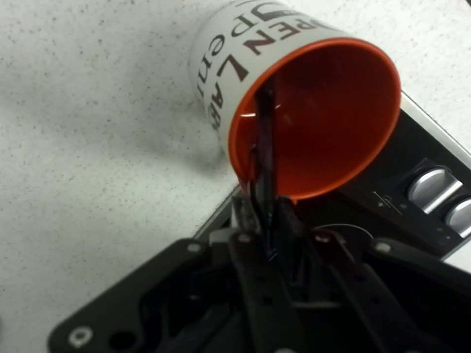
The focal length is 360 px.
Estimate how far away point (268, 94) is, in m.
0.170
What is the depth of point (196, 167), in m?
0.284
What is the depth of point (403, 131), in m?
0.298
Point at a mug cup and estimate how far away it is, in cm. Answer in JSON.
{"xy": [262, 43], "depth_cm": 15.8}
